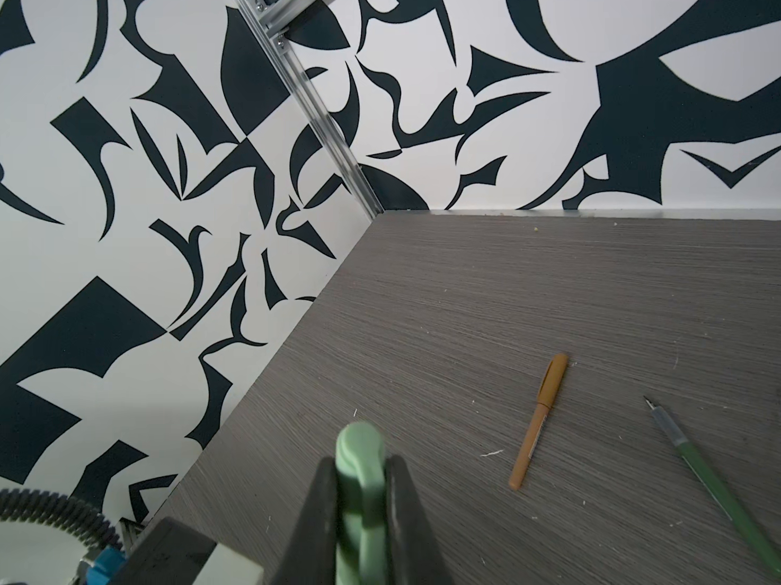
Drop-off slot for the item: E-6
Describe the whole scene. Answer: A wood-grain, grey-brown tabletop holds a brown pen and a green pen, with white walls covered in dark abstract shapes behind and to the left. A gripper at the bottom of the view has a pale green, rounded object between its fingers, and a ribbed dark hose shows in the lower left corner.
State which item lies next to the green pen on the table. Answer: The brown pen lies to the left of the green pen.
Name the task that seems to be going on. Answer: Picking up or sorting pens
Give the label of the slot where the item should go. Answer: Slot E-6
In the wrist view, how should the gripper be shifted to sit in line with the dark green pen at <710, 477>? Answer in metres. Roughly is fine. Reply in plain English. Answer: Approximately 0.26m to the right and 0.16m down.
